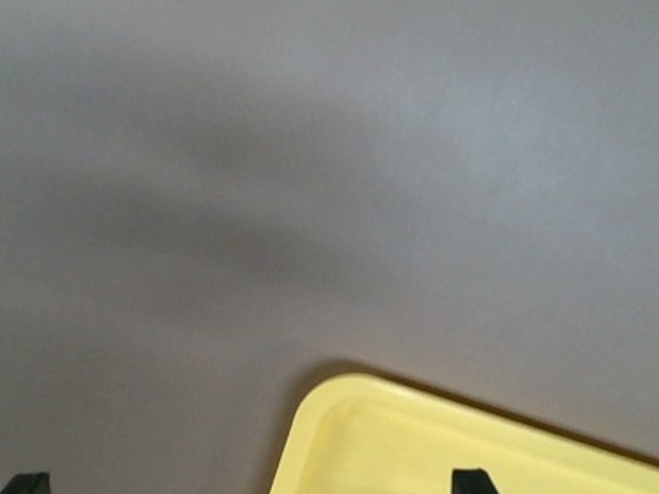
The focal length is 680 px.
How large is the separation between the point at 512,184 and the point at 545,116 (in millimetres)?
42

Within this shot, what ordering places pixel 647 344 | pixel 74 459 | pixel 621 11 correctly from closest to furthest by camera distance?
1. pixel 621 11
2. pixel 647 344
3. pixel 74 459

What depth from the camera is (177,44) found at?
1.268ft

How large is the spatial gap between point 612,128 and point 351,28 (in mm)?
157

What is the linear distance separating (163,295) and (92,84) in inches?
5.23

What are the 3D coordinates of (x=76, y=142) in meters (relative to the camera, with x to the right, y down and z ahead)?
(-0.152, -0.063, 0.399)

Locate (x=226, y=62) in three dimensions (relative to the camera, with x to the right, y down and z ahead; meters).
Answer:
(-0.059, -0.107, 0.387)

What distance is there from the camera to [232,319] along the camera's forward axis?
0.41 metres

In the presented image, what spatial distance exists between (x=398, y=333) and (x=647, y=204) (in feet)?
0.52

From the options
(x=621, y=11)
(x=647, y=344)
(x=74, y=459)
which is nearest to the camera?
(x=621, y=11)

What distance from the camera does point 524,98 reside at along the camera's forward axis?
0.38 m

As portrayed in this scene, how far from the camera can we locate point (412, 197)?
39.6 cm

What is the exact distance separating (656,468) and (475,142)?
8.70 inches

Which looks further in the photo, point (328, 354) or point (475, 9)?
point (328, 354)

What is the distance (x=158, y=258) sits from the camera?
0.41 meters

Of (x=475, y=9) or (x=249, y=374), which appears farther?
(x=249, y=374)

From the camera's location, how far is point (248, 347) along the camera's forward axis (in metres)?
0.42

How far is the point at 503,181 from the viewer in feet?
1.29

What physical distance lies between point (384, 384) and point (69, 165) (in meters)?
0.23

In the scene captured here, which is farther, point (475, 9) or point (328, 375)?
point (328, 375)

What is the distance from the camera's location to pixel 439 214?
1.303 ft

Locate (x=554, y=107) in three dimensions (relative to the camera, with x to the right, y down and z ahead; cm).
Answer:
(12.6, -7.8, 38.4)

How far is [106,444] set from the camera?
0.43 m
